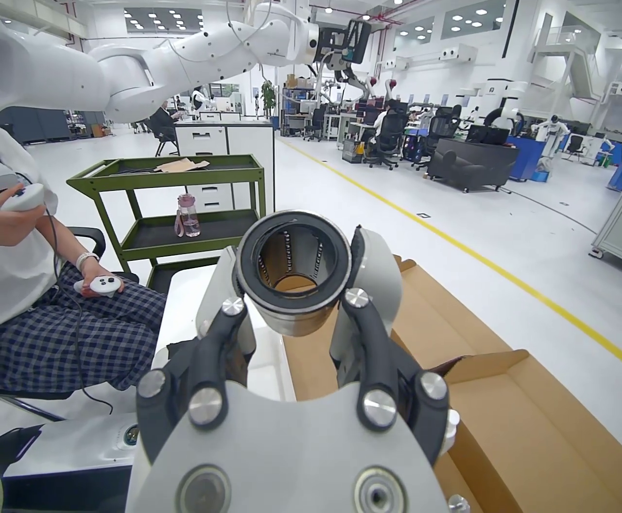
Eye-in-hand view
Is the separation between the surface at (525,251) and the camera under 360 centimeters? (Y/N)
Y
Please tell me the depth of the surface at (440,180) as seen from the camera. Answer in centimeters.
368.5 centimeters, roughly.
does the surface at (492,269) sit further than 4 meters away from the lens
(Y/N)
N
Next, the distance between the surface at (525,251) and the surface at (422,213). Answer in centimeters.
approx 97.3 centimeters
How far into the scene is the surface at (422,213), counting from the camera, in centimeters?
I'd estimate 251.3 centimeters.
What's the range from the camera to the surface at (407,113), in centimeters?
405.6 centimeters.
